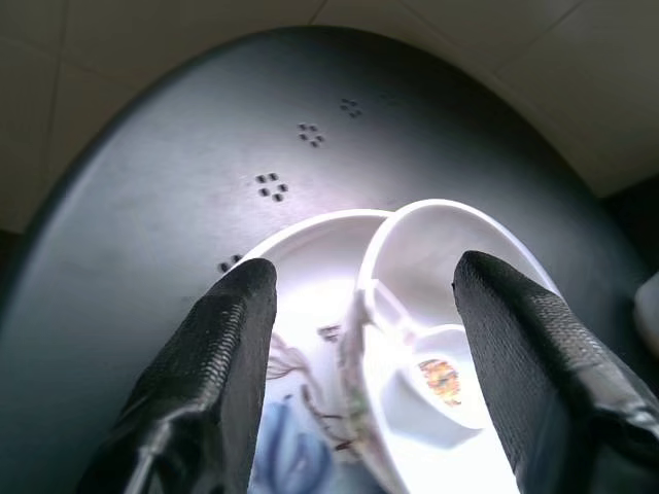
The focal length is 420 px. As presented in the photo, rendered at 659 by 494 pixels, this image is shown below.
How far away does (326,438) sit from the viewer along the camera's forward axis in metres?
0.159

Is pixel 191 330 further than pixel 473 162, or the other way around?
pixel 473 162

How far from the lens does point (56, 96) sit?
0.481 meters

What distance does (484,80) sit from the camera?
47.3 centimetres

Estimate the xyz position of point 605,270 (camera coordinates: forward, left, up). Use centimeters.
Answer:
(42.4, -28.2, -2.6)

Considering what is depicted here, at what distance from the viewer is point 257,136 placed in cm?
21.9

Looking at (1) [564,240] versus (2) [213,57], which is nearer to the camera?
(2) [213,57]

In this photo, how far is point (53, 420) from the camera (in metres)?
0.119

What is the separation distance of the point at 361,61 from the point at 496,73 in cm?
22.5

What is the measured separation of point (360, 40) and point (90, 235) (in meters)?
0.271

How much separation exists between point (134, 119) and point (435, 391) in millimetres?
171

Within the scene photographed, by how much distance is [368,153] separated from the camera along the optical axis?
271 mm

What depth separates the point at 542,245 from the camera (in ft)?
1.176

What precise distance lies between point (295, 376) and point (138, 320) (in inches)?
2.41

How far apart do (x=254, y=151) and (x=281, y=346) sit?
0.101 meters

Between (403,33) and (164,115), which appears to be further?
(403,33)

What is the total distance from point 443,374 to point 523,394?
4.68 inches

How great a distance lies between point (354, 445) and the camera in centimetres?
16.0

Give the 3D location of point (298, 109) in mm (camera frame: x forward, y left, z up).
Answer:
(249, 17, 80)

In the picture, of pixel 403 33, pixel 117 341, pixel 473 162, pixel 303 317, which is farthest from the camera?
pixel 403 33

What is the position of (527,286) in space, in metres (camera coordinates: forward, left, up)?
(0.079, -0.038, -0.008)

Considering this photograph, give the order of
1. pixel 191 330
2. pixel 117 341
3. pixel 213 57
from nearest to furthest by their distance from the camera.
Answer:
pixel 191 330 < pixel 117 341 < pixel 213 57

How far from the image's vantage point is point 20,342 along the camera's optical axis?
0.403 ft
